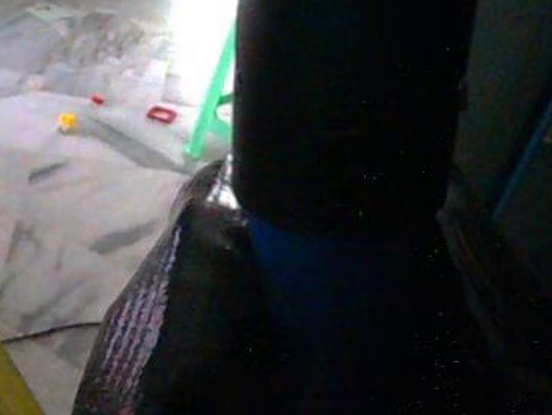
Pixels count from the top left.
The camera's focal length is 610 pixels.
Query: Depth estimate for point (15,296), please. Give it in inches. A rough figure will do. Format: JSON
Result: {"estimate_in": 41}
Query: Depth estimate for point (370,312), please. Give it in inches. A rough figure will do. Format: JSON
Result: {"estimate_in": 3}
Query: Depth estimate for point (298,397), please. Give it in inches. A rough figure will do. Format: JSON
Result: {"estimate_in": 3}
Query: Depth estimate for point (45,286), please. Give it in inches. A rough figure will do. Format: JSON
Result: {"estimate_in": 43}
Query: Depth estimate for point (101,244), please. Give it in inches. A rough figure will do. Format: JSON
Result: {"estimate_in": 47}
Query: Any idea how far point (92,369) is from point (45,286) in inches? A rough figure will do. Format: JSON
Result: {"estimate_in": 43}
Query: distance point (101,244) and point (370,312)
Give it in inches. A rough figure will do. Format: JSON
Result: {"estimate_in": 47}
